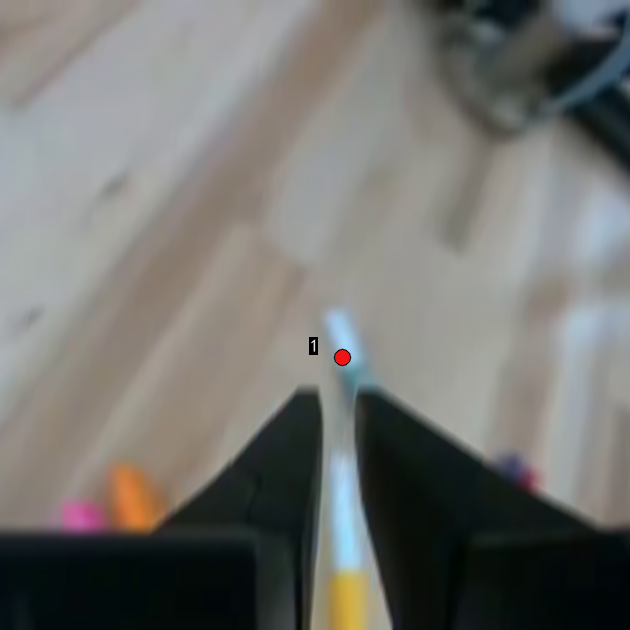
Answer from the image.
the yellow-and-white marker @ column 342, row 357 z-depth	28.6 centimetres
